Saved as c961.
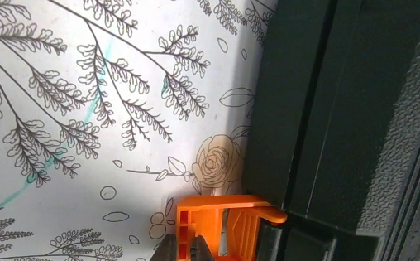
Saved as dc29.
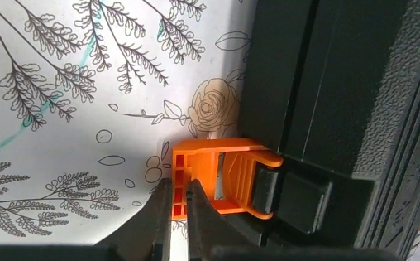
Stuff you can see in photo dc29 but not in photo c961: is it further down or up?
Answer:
Down
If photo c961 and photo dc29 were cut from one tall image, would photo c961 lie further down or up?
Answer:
Up
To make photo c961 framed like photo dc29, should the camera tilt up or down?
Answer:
Down
